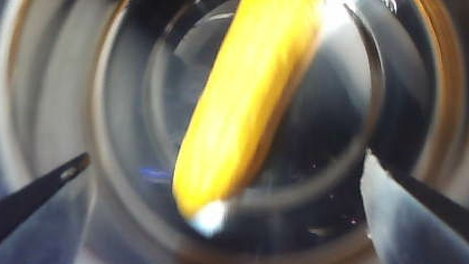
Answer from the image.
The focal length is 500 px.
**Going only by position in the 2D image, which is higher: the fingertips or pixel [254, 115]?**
Pixel [254, 115]

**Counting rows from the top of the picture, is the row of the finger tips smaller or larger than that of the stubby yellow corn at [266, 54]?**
Larger

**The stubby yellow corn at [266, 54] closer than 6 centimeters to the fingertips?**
No

